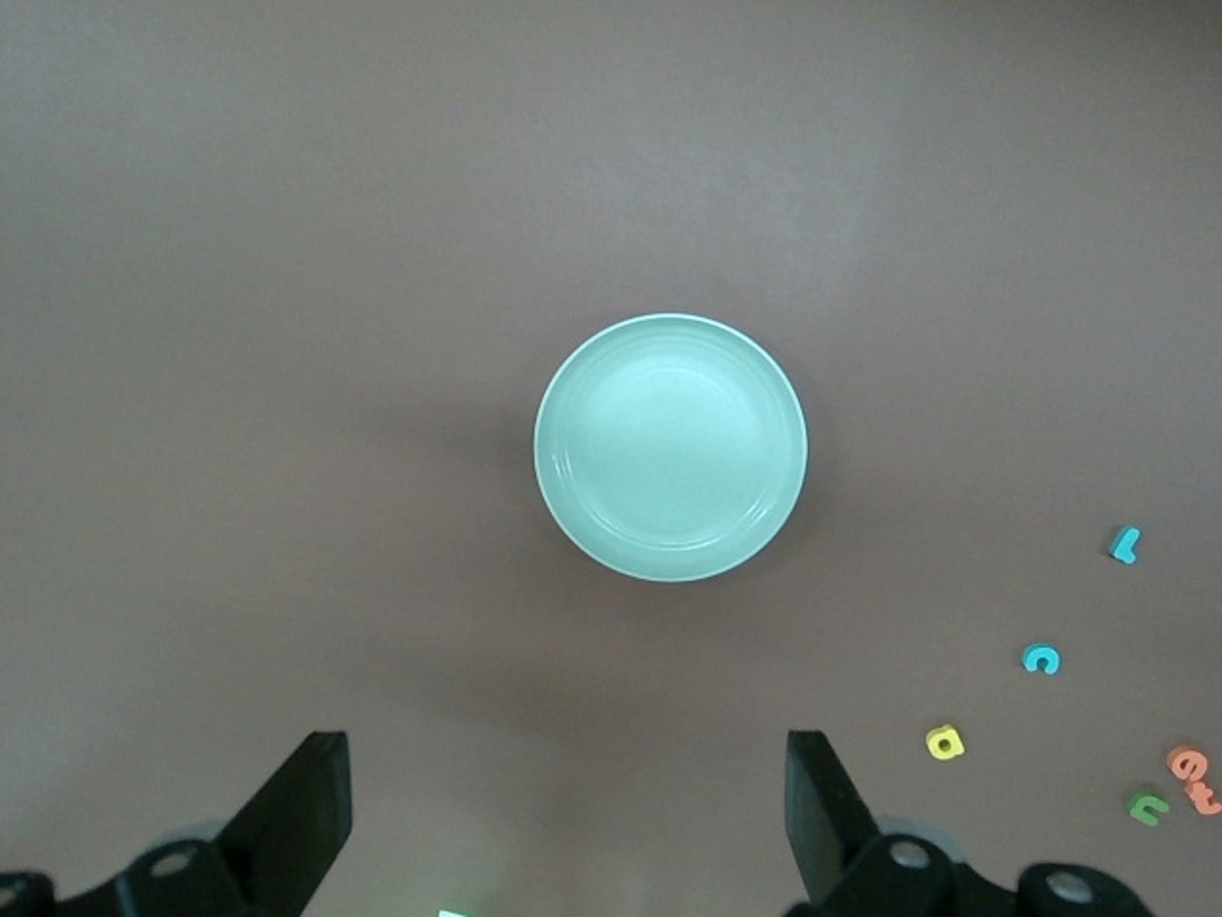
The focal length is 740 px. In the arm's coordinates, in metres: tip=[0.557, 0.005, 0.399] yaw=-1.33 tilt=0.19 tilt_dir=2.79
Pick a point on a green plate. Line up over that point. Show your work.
Green plate: pixel (669, 428)
Spot straight below the gripper: (658, 420)
Gap right in the picture ≈ 0.008 m
Gap up in the picture ≈ -0.006 m
Picture right, in the arm's axes = (cos(yaw), sin(yaw)) = (cos(-1.33), sin(-1.33)) = (0.238, -0.971)
Picture up, in the arm's axes = (-sin(yaw), cos(yaw)) = (0.971, 0.238)
Move = gap right × picture right + gap up × picture up = 0.008 × (0.238, -0.971) + (-0.006) × (0.971, 0.238) = (-0.004, -0.009) m
Target = tip + move = (0.557, 0.005) + (-0.004, -0.009) = (0.553, -0.004) m
Length of the move = √((-0.004)² + (-0.009)²) = 0.010 m
Already lined up (within 0.02 m)? 0.010 < 0.02, so yes
